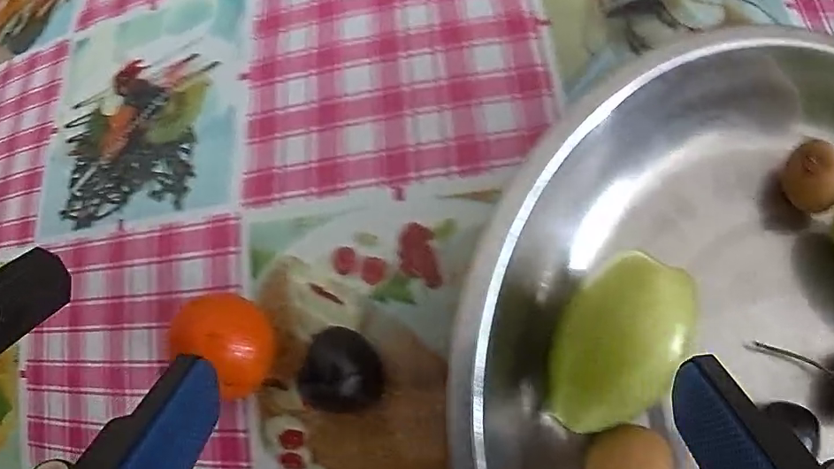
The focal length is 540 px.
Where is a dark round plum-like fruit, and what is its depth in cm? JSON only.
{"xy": [340, 366], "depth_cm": 15.6}
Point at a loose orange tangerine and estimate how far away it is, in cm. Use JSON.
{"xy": [223, 344], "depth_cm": 15.1}
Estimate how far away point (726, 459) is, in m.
0.080
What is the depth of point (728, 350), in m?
0.159
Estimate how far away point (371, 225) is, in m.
0.190
